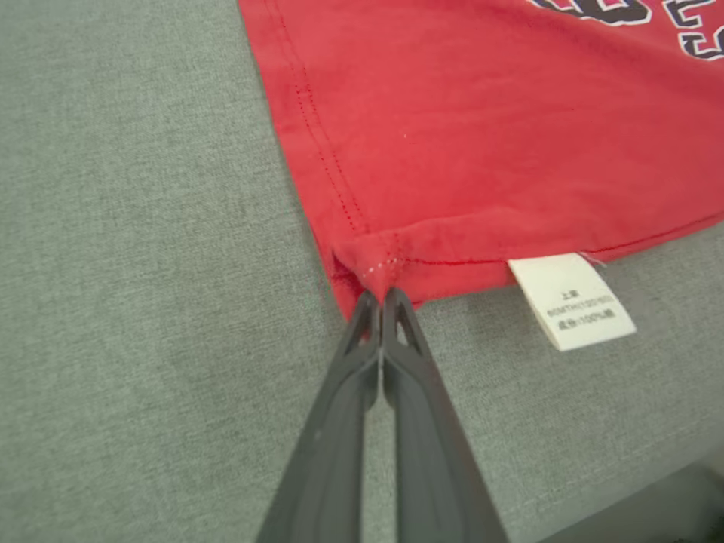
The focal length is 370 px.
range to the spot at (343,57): 15.4 cm
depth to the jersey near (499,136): 14.8 cm
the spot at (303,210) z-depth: 13.6 cm
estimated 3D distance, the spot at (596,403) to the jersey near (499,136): 10.9 cm
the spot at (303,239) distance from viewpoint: 13.3 cm
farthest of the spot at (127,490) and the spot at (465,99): the spot at (465,99)
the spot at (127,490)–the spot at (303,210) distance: 10.3 cm
